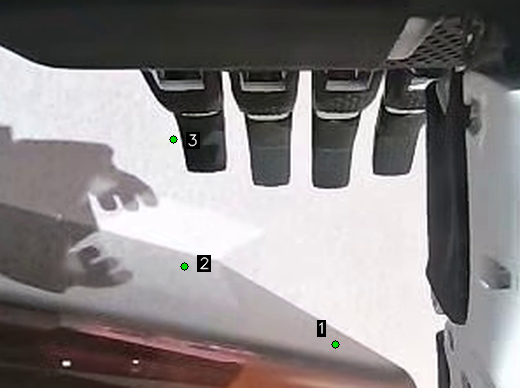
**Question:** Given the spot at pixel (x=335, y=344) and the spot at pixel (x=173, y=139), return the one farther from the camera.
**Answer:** the spot at pixel (x=173, y=139)

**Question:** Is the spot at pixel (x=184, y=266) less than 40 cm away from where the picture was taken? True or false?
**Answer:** false

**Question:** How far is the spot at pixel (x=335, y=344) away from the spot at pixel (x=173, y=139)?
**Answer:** 38.5 cm

